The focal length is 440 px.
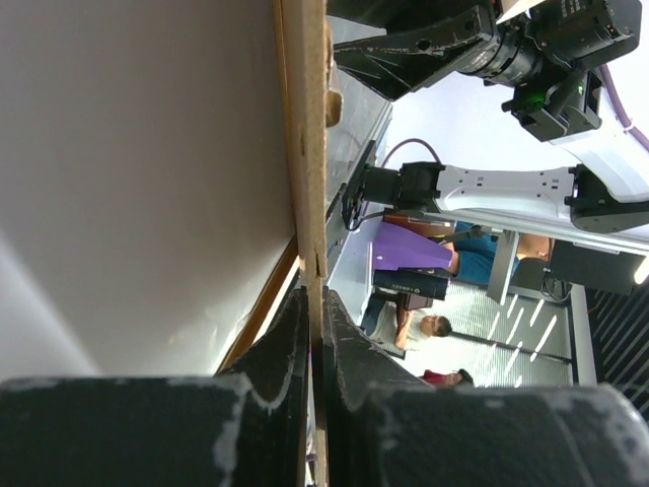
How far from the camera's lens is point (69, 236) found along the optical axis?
196mm

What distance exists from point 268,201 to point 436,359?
411.3 cm

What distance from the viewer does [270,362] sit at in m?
0.09

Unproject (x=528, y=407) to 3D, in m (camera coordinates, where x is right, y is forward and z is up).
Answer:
(0.015, 0.033, -0.012)

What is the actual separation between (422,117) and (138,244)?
34.72 inches

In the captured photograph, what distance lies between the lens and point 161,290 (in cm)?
27.4

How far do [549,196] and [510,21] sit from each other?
33.8cm

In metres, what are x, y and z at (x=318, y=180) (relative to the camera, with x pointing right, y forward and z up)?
(-0.001, 0.096, 0.014)

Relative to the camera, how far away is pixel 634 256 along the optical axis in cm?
119.0

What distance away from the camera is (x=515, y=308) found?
181.80 inches

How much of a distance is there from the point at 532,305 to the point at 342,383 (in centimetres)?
505.6

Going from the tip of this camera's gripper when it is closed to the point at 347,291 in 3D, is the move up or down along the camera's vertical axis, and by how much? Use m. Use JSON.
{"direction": "down", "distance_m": 0.079}

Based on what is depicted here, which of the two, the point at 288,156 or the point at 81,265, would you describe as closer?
the point at 81,265

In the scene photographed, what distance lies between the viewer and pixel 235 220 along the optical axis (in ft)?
1.16

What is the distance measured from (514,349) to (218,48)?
471.8cm

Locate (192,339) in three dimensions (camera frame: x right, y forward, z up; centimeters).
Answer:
(-9.8, 32.4, -7.1)

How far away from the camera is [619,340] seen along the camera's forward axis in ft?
12.12

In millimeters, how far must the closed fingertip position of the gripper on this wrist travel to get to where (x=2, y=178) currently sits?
125

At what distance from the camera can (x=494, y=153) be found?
3.322 feet

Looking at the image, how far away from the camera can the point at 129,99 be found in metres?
0.21

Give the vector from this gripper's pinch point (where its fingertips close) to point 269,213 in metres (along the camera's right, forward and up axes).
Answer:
(-0.050, 0.272, 0.048)

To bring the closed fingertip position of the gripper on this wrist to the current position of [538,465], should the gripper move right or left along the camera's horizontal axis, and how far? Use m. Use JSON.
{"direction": "right", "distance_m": 0.018}

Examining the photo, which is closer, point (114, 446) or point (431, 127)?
point (114, 446)

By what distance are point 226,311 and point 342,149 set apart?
349 millimetres

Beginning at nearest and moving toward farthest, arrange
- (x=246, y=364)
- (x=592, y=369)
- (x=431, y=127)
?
(x=246, y=364) → (x=431, y=127) → (x=592, y=369)

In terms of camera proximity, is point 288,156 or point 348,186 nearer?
point 288,156

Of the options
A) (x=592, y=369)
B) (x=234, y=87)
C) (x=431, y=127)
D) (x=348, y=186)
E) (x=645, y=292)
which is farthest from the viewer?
(x=592, y=369)
